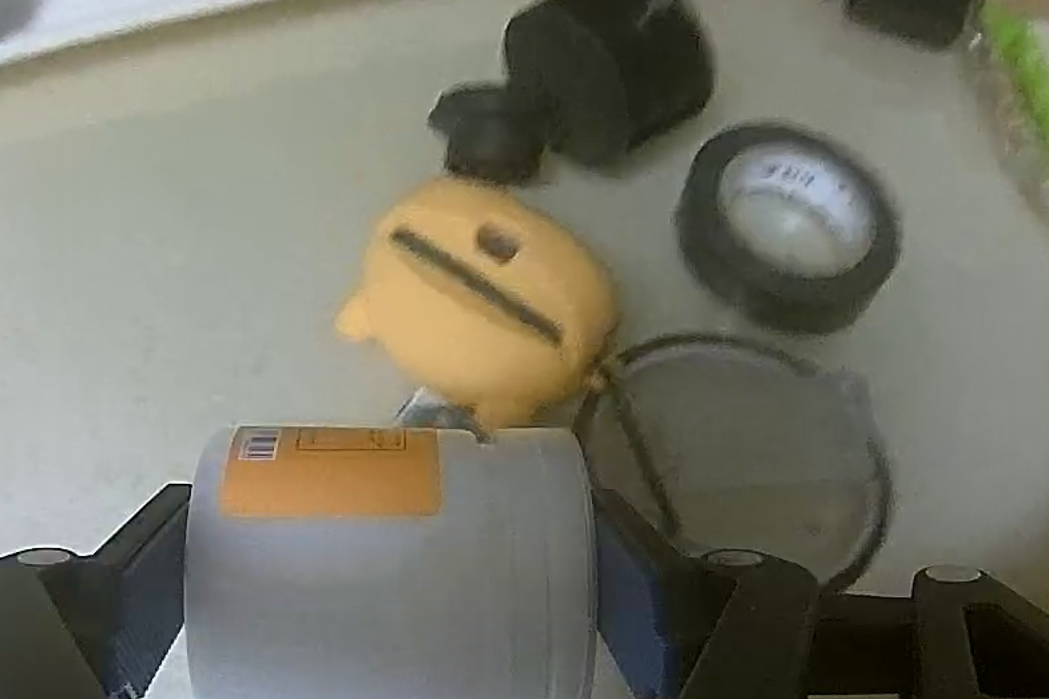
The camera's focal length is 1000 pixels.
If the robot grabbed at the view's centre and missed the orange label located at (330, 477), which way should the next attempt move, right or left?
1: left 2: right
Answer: 1
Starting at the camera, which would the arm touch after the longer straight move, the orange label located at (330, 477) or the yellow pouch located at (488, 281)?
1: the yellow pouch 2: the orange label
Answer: 1
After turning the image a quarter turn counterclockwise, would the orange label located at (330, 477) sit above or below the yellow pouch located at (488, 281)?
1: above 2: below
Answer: 2
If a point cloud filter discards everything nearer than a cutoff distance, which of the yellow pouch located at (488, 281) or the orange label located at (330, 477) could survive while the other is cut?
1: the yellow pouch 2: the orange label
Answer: 1
